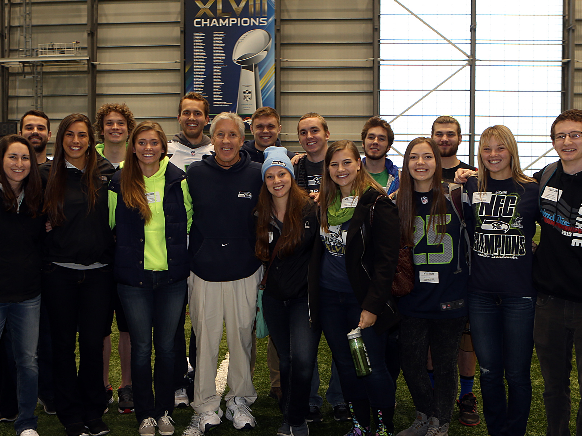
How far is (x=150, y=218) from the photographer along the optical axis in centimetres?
321

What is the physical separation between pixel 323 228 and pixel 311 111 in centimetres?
1822

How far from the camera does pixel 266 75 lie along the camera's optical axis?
19.6 metres

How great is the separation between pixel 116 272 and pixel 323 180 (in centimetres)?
138

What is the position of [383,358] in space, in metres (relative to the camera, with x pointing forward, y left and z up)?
(3.03, -0.53, -0.81)

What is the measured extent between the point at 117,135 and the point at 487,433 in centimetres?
329

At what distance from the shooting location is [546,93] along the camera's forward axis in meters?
20.8

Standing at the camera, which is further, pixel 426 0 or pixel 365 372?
pixel 426 0

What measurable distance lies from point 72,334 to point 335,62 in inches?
722

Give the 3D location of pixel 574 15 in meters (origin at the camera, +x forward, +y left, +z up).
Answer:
(19.99, -10.42, 7.46)

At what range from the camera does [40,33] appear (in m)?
21.3

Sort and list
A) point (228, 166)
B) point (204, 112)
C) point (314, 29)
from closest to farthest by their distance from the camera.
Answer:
1. point (228, 166)
2. point (204, 112)
3. point (314, 29)

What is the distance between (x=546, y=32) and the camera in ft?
68.0

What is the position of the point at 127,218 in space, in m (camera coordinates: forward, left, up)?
(3.22, 1.00, 0.00)

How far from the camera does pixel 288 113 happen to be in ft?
66.8

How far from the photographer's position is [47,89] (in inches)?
841

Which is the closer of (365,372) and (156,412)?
(365,372)

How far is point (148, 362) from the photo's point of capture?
331 cm

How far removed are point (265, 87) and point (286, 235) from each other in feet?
56.6

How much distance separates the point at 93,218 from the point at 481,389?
98.1 inches

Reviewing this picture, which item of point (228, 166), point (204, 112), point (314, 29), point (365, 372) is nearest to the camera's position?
point (365, 372)

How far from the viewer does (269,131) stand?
4097 millimetres

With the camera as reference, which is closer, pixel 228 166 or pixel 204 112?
pixel 228 166
